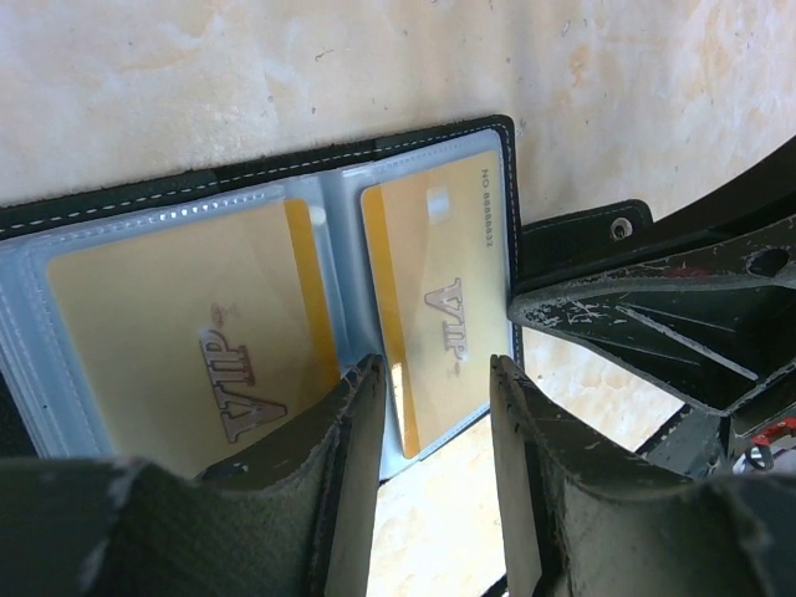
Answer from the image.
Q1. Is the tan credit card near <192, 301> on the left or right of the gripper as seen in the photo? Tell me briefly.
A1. The tan credit card near <192, 301> is positioned to the gripper's left.

